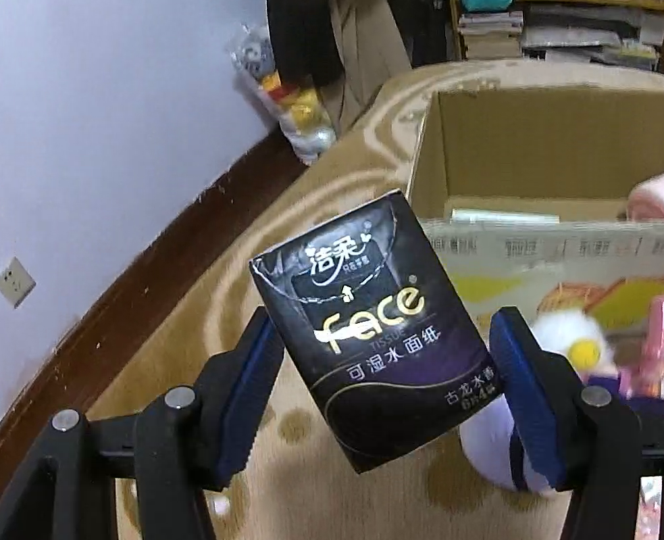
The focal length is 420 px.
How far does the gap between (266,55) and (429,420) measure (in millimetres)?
1167

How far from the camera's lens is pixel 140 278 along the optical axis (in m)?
1.065

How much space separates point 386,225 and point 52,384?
111.1cm

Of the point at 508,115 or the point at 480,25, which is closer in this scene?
the point at 508,115

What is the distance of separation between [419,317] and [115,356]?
107.9 centimetres

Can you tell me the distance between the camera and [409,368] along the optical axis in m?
0.099

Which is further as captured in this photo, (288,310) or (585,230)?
(585,230)

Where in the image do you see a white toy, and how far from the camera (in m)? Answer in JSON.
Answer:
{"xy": [568, 341], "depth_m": 0.187}

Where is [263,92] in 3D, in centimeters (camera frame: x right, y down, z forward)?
(-20.8, -50.1, 111.7)

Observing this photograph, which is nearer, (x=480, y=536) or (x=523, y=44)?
(x=480, y=536)

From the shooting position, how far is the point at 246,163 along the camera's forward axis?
1294 mm

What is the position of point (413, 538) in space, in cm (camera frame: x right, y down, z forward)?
(3.7, 14.5, 18.6)

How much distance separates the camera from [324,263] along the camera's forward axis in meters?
0.105

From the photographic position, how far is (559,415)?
6.9 centimetres

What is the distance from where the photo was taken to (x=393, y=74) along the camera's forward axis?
1126 mm

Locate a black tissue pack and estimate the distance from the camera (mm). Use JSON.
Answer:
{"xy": [369, 330], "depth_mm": 101}

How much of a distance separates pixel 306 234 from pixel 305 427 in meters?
0.178

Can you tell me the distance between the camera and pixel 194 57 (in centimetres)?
101.9

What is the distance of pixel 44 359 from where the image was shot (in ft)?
2.835

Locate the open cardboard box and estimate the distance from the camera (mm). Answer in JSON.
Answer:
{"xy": [596, 240], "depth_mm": 169}
